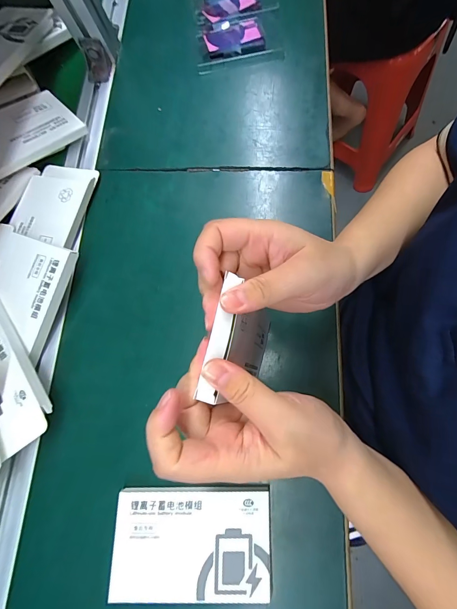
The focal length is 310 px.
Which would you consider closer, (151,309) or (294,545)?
(294,545)

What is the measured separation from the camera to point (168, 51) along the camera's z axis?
461 millimetres

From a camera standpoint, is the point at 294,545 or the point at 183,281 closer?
the point at 294,545

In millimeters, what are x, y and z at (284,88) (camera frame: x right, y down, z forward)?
(80, -295, 405)

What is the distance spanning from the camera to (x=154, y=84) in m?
0.444

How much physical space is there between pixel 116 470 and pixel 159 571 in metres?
0.093

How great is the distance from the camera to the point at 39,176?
41.2 cm

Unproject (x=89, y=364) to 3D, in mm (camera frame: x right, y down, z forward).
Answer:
(-139, 60, 354)

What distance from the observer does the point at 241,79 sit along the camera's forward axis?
416 millimetres

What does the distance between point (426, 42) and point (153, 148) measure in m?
0.765

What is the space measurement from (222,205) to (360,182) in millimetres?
893

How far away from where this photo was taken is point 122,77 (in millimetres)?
463

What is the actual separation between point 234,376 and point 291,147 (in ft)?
1.044

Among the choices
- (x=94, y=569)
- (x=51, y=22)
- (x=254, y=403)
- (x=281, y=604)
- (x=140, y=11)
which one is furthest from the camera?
(x=140, y=11)

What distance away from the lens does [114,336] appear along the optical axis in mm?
359

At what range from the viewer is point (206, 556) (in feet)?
0.934

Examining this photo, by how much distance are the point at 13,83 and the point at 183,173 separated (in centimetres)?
25.3

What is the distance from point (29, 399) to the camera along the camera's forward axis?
0.326m

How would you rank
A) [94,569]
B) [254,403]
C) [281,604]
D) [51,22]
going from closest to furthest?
[254,403]
[281,604]
[94,569]
[51,22]

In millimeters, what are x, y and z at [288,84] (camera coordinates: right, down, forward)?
(84, -302, 405)

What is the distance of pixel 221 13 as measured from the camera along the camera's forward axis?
0.440 metres

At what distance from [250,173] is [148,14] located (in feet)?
1.138
